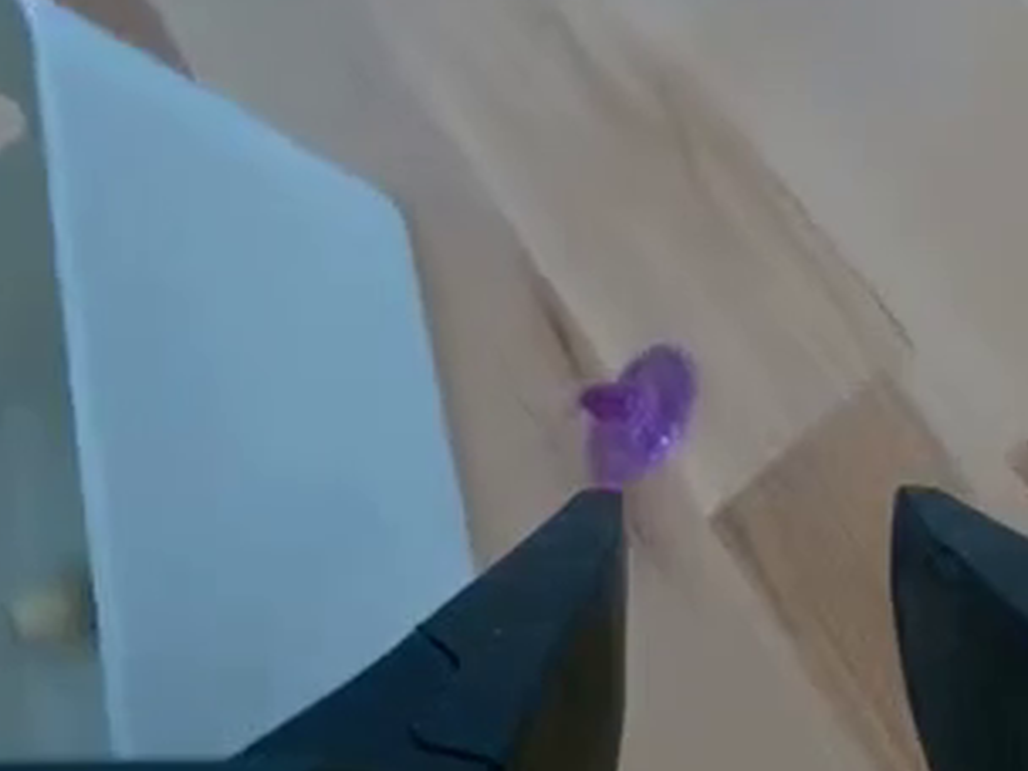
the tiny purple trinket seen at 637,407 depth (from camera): 18.9 cm.
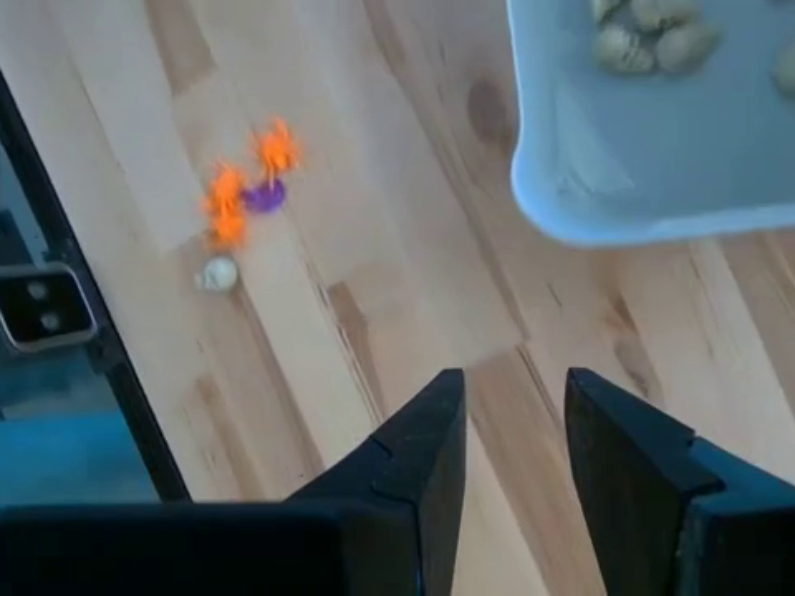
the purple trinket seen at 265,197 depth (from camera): 27.5 cm.
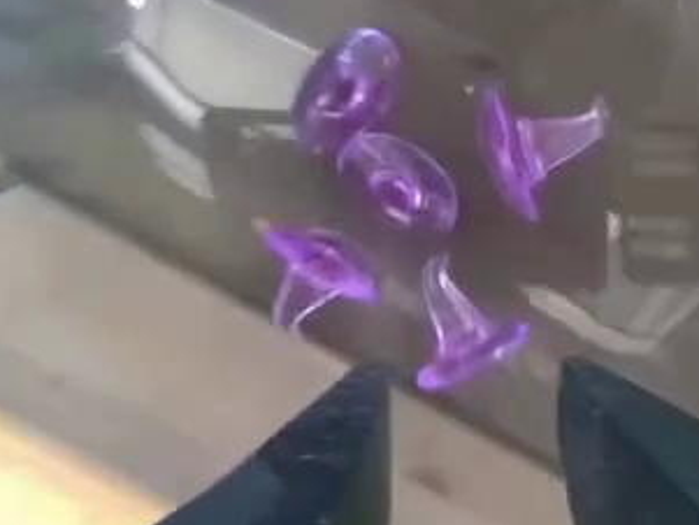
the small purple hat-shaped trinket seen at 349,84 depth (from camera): 14.2 cm.
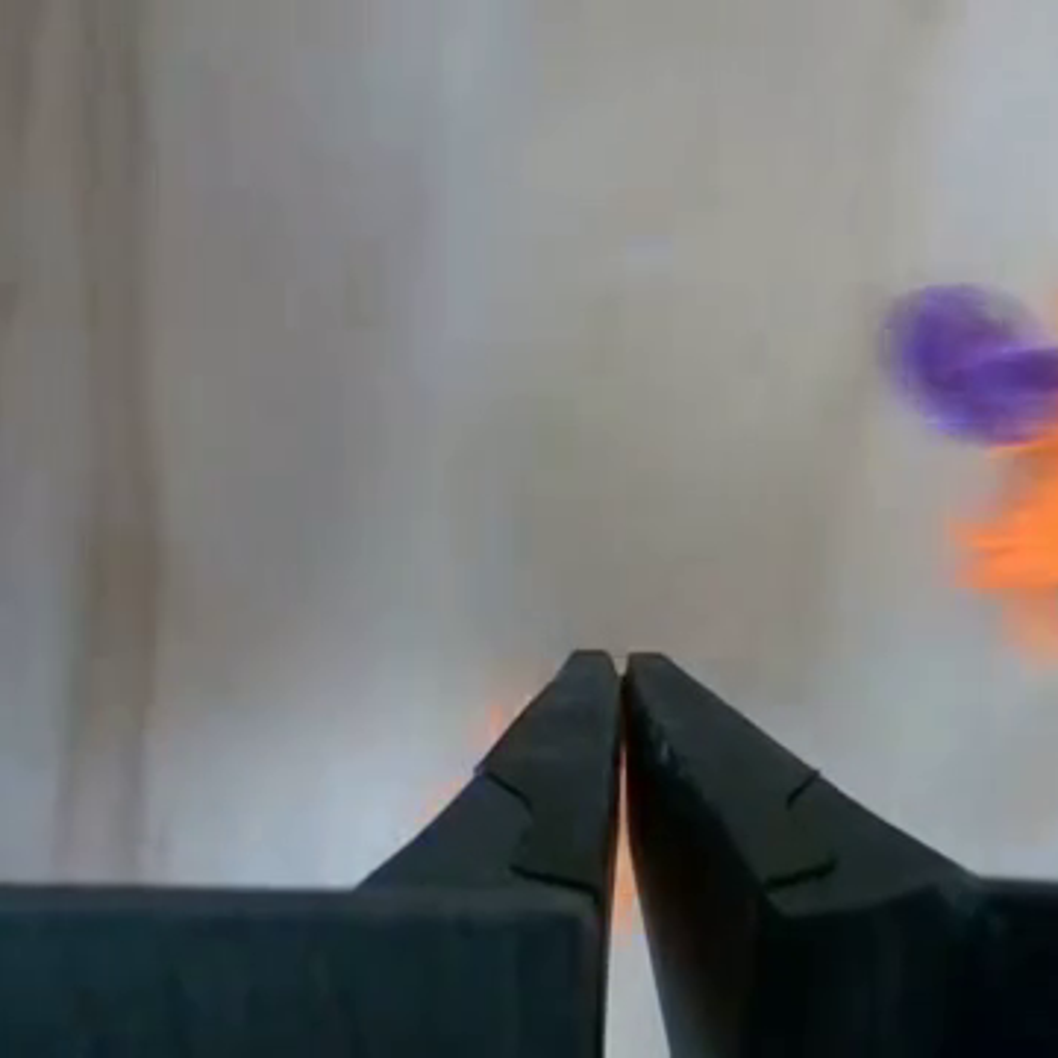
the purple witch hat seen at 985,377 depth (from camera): 11.7 cm.
